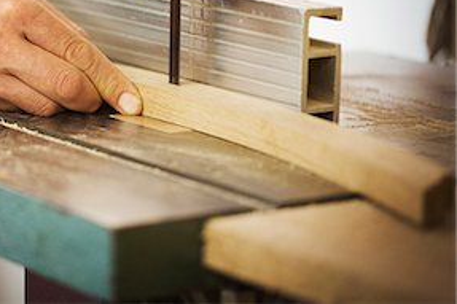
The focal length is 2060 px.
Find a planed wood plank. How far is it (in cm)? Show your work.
Pixel: (304, 144)
Endpoints: (123, 67), (451, 198)
Size in pixels = √((451 − 123)² + (198 − 67)²) = 353 px
Real size ≈ 21.9 cm
Distance from the camera = focal length × real size ÷ size in pixels = 2060 × 21.9 ÷ 353 = 127.8 cm
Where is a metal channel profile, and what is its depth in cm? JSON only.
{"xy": [207, 31], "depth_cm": 145.4}
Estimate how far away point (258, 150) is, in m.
1.325
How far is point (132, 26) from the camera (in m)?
1.530
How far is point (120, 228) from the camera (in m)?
1.140
